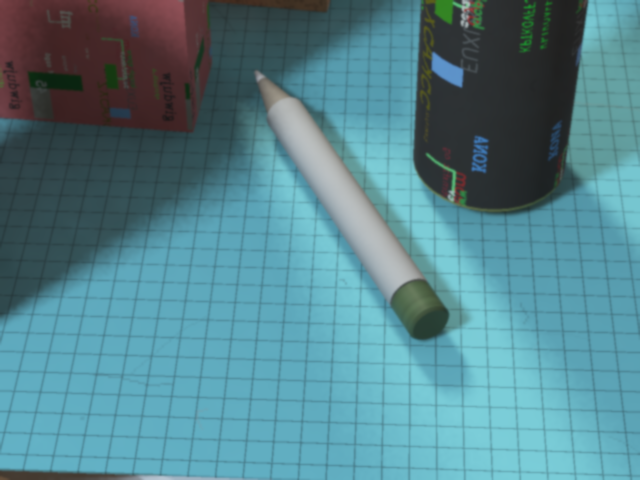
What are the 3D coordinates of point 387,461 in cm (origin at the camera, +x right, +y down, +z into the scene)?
(2.0, 6.5, 47.0)

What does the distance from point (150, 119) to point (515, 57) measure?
14.5 centimetres

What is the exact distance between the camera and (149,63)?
0.56 meters

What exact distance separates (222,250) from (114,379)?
6.4 centimetres

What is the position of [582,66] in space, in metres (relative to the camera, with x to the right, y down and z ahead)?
(0.099, -0.065, 0.604)

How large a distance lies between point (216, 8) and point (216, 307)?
16.2cm

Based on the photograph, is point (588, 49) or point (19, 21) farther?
point (588, 49)

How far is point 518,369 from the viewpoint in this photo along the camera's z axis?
495 mm

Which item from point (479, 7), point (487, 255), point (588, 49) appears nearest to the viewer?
point (479, 7)

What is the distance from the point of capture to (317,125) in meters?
0.56

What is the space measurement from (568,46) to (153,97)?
15.1 centimetres

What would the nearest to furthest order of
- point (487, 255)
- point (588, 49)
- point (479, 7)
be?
1. point (479, 7)
2. point (487, 255)
3. point (588, 49)

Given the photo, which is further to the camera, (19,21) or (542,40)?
(19,21)

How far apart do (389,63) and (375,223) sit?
0.10m

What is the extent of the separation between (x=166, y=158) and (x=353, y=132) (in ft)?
0.22

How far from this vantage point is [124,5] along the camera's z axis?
539 millimetres

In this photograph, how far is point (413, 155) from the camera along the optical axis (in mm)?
556

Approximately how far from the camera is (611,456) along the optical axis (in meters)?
0.47

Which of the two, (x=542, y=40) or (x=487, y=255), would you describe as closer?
(x=542, y=40)

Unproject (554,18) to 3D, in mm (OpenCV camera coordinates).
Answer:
(72, -68, 489)

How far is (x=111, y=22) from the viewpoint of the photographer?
21.46 inches

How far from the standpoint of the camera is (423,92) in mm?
527

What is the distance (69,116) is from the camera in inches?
22.72
